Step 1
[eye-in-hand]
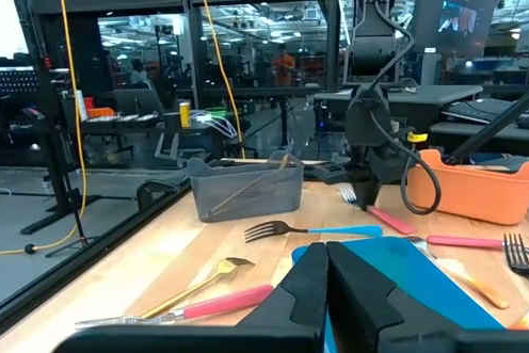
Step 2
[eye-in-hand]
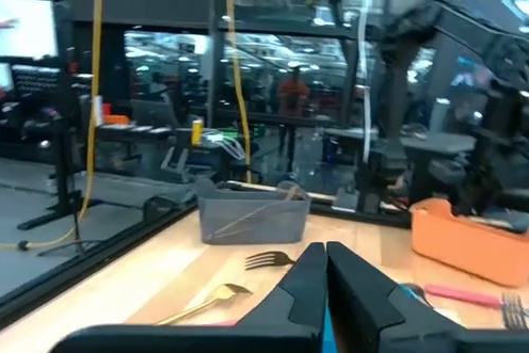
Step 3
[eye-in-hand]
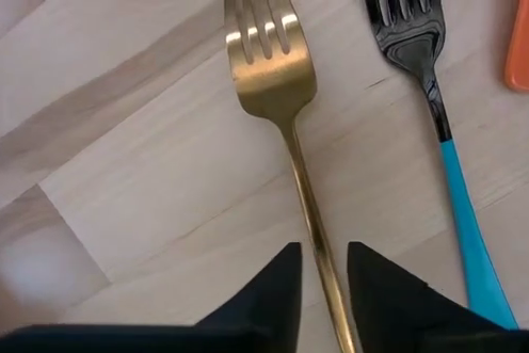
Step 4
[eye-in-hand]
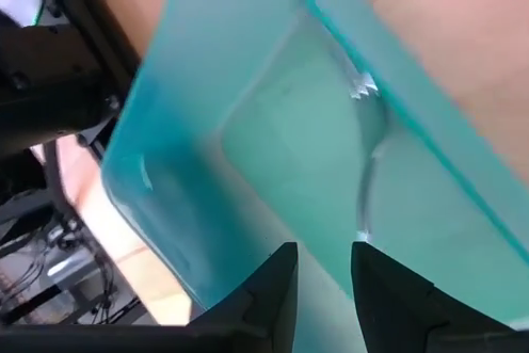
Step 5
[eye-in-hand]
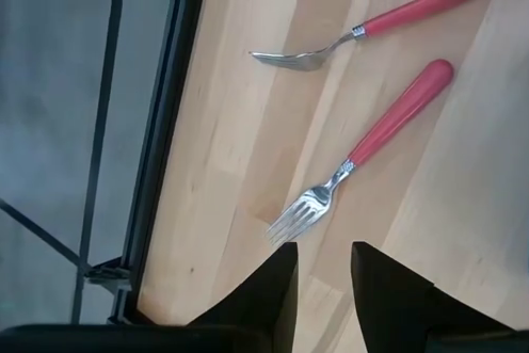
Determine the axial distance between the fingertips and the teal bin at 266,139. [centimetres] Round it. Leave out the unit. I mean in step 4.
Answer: 8
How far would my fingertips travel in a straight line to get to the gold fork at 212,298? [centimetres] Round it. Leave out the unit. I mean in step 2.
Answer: 34
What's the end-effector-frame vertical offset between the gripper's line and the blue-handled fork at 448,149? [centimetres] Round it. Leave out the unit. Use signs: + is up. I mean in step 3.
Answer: 3
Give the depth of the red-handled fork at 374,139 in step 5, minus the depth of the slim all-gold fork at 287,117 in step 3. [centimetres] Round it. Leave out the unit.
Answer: 15
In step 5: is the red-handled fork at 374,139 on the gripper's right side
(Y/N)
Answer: Y
